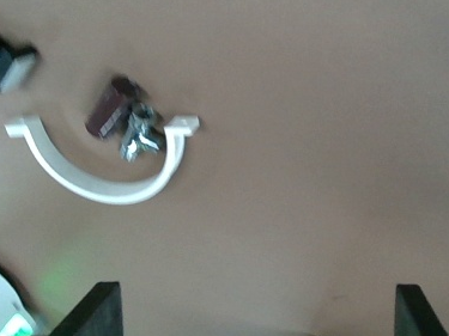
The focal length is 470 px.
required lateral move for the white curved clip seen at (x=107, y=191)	left
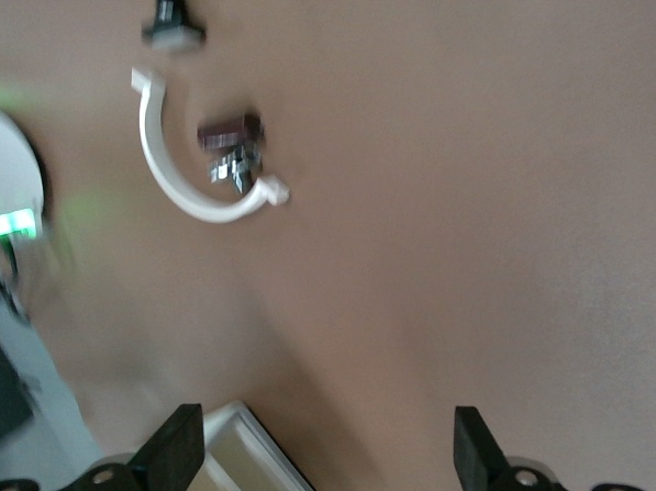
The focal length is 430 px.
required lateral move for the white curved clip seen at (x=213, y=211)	left
